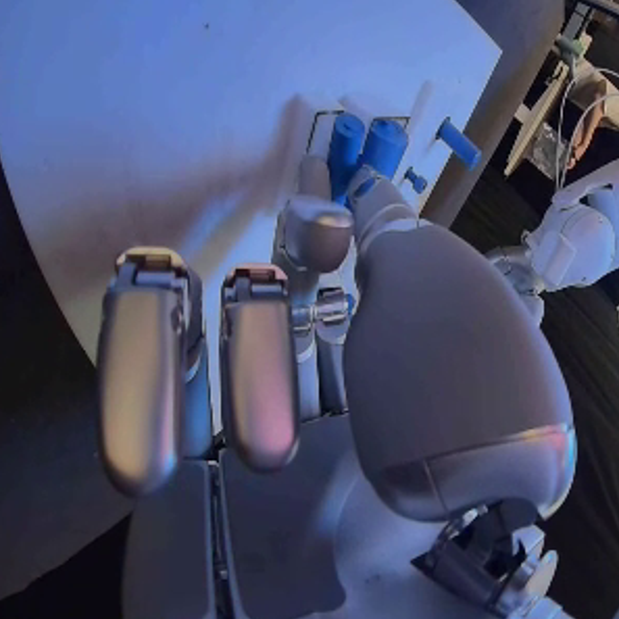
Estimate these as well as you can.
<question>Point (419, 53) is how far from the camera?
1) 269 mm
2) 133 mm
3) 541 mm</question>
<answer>2</answer>
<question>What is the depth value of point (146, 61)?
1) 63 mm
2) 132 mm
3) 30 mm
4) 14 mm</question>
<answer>1</answer>
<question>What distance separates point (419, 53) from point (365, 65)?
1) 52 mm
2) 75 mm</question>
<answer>1</answer>
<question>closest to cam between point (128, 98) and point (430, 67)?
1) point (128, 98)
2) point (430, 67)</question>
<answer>1</answer>
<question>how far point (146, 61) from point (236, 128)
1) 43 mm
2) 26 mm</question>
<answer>1</answer>
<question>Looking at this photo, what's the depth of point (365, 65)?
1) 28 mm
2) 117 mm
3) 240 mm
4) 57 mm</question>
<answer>2</answer>
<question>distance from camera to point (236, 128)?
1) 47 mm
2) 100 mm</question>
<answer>2</answer>
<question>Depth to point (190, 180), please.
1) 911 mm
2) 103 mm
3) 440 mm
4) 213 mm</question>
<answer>2</answer>
